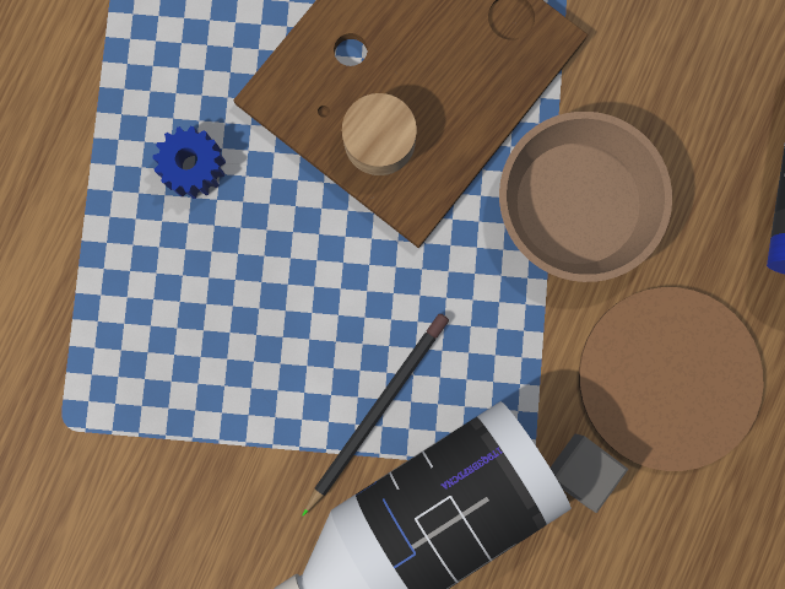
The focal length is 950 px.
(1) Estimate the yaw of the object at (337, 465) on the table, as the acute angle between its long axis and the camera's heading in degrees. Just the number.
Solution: 36
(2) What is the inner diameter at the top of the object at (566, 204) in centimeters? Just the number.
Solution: 8.7
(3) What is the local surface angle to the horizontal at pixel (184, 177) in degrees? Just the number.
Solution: 0
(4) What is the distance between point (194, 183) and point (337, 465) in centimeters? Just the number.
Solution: 17.6
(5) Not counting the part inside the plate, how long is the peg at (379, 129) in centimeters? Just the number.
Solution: 2.3
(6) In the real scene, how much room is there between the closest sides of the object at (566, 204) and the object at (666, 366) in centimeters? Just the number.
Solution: 1.9
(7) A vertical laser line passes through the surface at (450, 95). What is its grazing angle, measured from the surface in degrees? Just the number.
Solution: 90
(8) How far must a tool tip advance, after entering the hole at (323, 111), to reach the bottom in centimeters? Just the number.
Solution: 0.3
